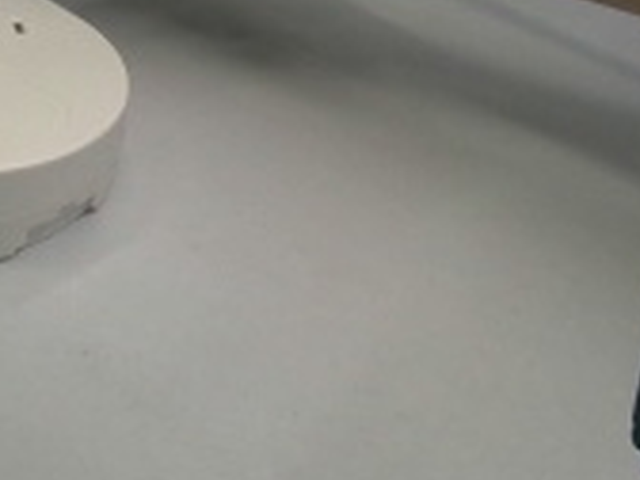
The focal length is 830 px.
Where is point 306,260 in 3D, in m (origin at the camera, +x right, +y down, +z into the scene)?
(-0.005, 0.006, 0.240)

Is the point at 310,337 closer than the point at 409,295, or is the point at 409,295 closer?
the point at 310,337

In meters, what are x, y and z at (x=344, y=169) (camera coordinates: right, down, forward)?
(0.007, -0.023, 0.281)

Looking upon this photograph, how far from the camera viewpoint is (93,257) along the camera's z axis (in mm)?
214

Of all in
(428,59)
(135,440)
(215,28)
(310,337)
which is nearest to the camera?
(135,440)

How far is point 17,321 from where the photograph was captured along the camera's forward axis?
0.622 ft

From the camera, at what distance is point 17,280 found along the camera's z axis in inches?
7.83

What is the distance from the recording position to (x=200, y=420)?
0.186 m

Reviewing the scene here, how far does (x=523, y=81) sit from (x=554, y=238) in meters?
0.108

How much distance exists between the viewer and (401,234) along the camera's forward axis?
26.3 centimetres

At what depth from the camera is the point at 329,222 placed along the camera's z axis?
25.7 centimetres

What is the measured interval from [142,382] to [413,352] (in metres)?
0.074

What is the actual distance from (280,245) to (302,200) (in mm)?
25

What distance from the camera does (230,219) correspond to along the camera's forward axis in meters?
0.243

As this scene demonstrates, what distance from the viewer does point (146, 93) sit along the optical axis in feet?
0.919

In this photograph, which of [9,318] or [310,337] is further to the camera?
[310,337]

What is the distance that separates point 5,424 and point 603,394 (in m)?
0.155

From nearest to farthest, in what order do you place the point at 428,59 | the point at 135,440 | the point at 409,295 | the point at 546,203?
the point at 135,440
the point at 409,295
the point at 546,203
the point at 428,59

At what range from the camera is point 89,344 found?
19.2 centimetres

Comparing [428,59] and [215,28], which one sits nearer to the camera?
[215,28]

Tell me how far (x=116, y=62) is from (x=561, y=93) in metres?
0.211

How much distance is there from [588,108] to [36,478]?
0.283m

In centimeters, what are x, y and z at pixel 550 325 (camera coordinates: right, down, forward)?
(6.3, 2.4, 25.1)
